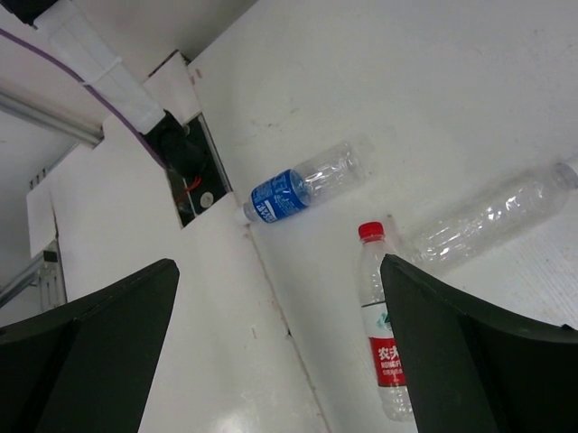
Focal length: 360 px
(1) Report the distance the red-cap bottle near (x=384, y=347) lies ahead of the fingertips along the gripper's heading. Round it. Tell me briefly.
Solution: 6 cm forward.
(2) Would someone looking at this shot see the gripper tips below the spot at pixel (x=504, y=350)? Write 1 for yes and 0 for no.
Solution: 0.
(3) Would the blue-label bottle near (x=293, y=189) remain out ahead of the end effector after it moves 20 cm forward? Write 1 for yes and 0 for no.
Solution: 1
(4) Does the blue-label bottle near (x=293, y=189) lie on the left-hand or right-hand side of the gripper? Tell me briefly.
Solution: The answer is right.
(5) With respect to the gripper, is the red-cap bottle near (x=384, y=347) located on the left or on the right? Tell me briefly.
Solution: Hmm, right.
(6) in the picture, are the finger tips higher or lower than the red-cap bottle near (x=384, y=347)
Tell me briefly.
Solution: In the picture, the finger tips appear higher than the red-cap bottle near (x=384, y=347).
